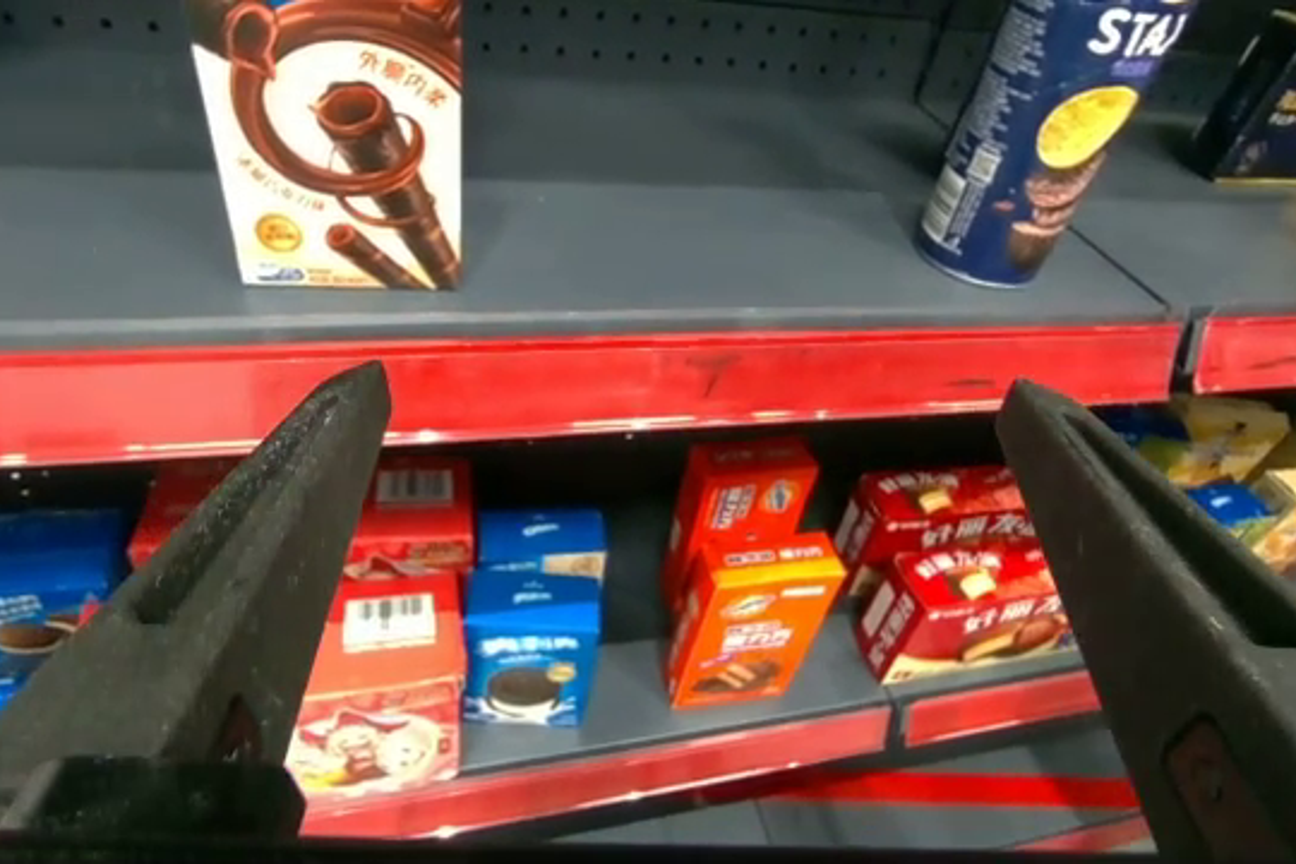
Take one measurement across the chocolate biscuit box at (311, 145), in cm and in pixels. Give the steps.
Actual size ≈ 8.6 cm
Edge pixels: (212, 145), (462, 145)
Apparent size = 462 − 212 = 250 px
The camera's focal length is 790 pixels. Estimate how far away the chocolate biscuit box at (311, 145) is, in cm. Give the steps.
Distance from the camera = focal length × actual size / apparent size = 790 × 8.6 / 250 = 27.2 cm
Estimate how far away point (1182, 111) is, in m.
0.656
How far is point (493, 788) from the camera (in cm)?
60.8
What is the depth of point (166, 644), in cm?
7.5
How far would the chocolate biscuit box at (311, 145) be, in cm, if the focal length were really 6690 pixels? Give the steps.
Distance from the camera = focal length × actual size / apparent size = 6690 × 8.6 / 250 = 230.1 cm
